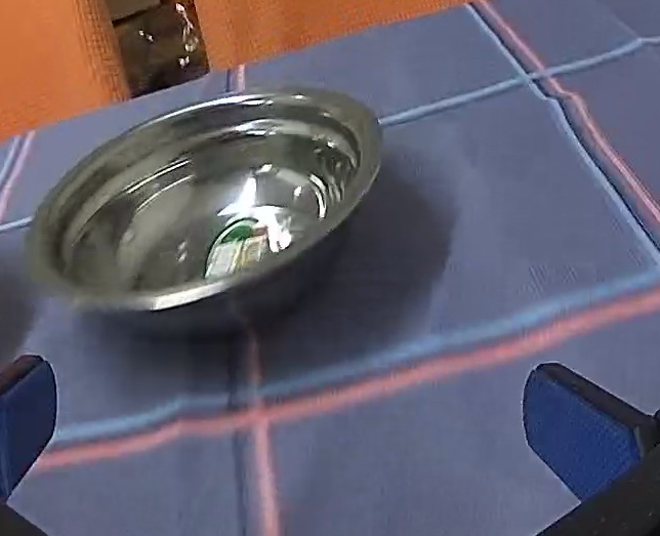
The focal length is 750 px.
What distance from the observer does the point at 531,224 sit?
0.942ft

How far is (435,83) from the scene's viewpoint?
1.278 feet

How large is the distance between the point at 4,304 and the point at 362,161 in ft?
0.598

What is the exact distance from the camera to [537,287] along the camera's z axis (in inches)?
10.29

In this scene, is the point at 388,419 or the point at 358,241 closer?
the point at 388,419

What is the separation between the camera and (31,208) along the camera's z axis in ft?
1.298

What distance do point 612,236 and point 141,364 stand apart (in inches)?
7.12

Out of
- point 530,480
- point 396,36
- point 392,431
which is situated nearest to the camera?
point 530,480

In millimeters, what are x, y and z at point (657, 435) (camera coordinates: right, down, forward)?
(44, 23, 94)

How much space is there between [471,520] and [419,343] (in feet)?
0.238

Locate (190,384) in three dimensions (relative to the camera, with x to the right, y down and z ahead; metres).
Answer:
(-0.049, 0.042, 0.266)

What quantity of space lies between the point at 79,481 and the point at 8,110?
0.728m

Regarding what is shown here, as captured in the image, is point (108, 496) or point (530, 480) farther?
point (108, 496)

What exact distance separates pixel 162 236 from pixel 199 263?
2.1 centimetres

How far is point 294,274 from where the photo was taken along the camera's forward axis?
0.260m

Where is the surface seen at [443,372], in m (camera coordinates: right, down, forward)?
(0.036, 0.034, 0.244)

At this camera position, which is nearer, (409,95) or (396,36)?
(409,95)

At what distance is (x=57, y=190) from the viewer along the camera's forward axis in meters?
0.311

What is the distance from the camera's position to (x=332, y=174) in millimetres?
294

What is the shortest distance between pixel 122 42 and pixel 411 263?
0.937 metres

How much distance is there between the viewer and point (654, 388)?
215 mm

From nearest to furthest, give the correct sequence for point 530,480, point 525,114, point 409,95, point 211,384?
point 530,480, point 211,384, point 525,114, point 409,95

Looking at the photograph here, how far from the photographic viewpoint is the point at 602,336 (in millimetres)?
236
